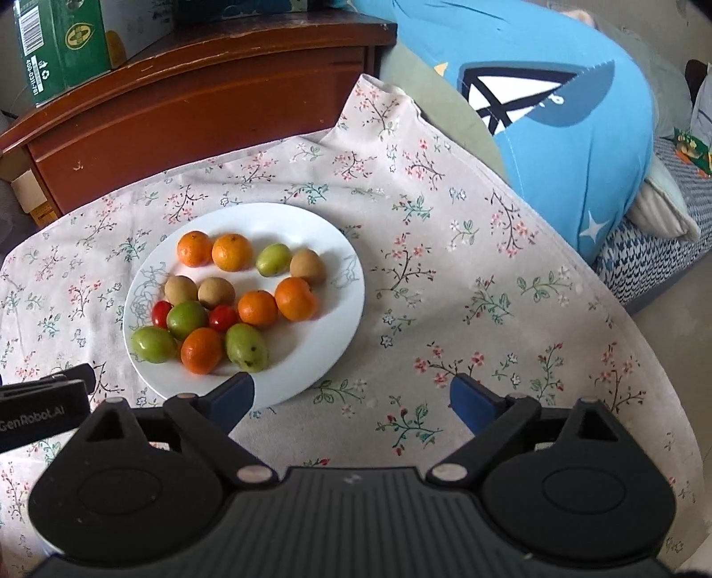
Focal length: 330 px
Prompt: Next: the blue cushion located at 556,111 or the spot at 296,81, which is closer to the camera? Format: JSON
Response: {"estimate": "blue cushion located at 556,111"}

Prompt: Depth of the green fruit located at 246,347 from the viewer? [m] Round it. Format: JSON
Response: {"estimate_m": 0.21}

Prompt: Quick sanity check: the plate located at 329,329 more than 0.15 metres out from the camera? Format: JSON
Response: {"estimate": true}

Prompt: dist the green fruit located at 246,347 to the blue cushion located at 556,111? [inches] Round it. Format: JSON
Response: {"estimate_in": 10}

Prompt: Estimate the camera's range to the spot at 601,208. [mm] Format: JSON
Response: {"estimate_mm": 170}

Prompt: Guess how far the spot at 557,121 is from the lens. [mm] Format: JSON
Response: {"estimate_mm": 161}

